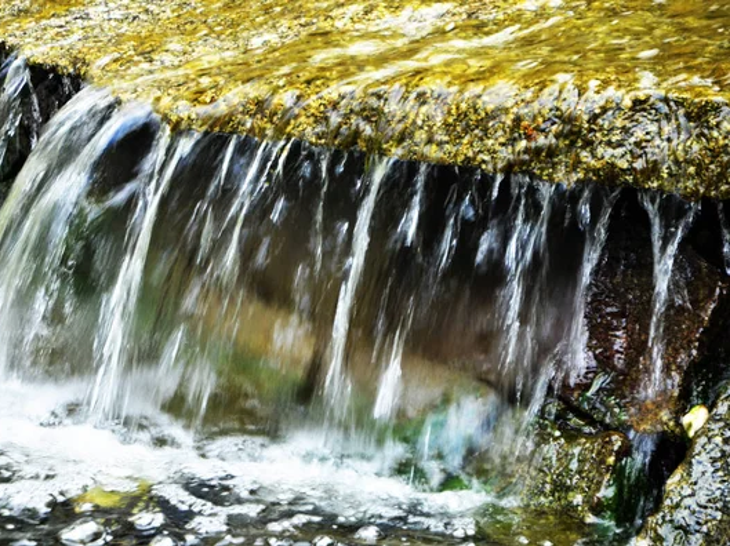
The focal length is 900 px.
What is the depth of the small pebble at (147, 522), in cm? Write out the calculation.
Opposite edges: (129, 520), (165, 520)
Real span ≈ 13.4 cm
Apparent span = 165 − 129 = 36 px
Distance = focal length × real span ÷ apparent span = 900 × 13.4 ÷ 36 = 335.0 cm
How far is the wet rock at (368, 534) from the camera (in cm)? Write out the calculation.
Opposite edges: (353, 535), (379, 535)
Real span ≈ 9.7 cm
Apparent span = 379 − 353 = 26 px
Distance = focal length × real span ÷ apparent span = 900 × 9.7 ÷ 26 = 335.8 cm
